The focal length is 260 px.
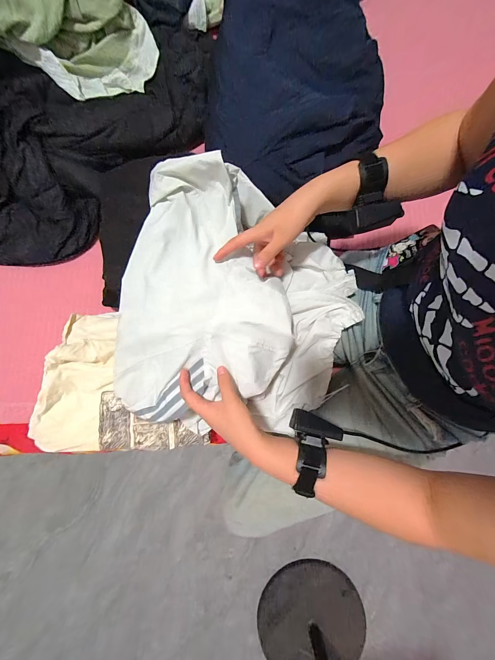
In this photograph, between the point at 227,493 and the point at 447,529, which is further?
the point at 227,493

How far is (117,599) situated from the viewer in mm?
915

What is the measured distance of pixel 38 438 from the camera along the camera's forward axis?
0.46 metres

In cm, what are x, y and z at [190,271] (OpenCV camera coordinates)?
(-9.2, -9.4, 41.8)

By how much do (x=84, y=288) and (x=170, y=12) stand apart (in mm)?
639

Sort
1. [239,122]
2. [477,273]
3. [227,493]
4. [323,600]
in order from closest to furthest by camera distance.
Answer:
[477,273] → [239,122] → [227,493] → [323,600]

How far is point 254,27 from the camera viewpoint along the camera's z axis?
19.14 inches

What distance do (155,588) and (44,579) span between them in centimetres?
39.1

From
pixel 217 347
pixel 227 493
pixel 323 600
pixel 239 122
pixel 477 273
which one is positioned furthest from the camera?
pixel 323 600

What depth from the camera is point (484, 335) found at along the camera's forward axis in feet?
0.68

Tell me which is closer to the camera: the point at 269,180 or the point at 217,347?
the point at 217,347

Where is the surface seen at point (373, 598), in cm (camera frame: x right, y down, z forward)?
(45.3, 96.8, 93.5)

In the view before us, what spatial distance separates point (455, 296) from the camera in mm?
235

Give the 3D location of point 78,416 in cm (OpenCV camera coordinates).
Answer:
(-30.7, 15.7, 47.1)

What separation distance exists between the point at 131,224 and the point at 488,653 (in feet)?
5.98

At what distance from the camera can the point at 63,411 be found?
0.47 m

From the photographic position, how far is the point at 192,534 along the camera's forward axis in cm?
95.0

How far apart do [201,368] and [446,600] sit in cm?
136.3

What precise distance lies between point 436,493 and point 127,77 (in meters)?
0.92

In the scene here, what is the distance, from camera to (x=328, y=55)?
18.77 inches

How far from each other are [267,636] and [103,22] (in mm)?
1766

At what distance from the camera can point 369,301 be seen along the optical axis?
0.43m

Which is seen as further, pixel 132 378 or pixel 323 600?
pixel 323 600
